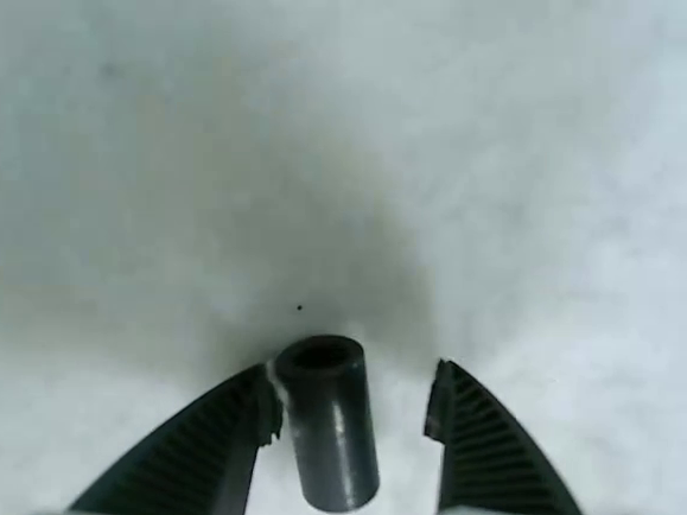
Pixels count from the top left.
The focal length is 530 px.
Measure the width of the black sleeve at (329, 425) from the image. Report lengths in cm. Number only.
2.1

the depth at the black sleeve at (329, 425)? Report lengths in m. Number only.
0.127

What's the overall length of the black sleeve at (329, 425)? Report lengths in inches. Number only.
1.8

